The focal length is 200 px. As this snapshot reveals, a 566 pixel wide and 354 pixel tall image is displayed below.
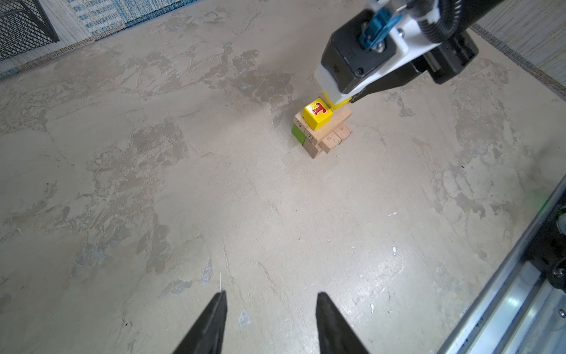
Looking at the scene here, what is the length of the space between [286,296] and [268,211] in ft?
0.354

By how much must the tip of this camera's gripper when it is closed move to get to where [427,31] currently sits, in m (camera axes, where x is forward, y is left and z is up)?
(0.028, -0.097, 0.131)

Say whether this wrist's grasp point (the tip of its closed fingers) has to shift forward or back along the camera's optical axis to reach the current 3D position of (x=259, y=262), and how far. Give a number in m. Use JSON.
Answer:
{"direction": "forward", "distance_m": 0.178}

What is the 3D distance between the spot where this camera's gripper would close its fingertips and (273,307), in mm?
197

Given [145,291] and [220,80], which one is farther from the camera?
[220,80]

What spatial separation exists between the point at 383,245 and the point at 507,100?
40.7cm

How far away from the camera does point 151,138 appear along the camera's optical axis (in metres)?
0.324

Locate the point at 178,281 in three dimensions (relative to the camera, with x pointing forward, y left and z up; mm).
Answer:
(259, 121, -135)

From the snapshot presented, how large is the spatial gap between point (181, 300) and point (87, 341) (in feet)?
0.358

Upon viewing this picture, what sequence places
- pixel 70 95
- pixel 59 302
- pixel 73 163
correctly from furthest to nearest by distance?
1. pixel 70 95
2. pixel 73 163
3. pixel 59 302

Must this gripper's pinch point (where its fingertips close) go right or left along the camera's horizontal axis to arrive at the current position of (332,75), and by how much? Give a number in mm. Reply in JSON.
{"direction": "right", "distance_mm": 42}

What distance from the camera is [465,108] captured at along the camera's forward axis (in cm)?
38.6

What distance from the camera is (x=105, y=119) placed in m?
0.330

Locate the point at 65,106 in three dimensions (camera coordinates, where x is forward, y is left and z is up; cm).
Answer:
(33.4, 34.9, 10.0)

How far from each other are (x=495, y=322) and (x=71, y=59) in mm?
781

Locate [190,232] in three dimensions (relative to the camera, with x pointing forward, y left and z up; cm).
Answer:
(27.9, 11.5, -8.1)

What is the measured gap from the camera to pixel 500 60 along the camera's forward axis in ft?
1.439

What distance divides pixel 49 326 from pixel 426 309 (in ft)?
1.549

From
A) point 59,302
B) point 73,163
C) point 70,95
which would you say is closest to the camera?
point 59,302

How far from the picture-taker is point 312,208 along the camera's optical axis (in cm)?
30.1

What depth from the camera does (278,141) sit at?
336 millimetres

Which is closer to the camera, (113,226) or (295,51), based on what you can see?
(113,226)

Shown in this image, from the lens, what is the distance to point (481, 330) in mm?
262

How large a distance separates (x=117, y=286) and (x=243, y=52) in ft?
1.356

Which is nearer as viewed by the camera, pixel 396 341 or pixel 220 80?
pixel 396 341

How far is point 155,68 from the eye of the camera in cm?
37.1

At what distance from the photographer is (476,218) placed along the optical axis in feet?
1.024
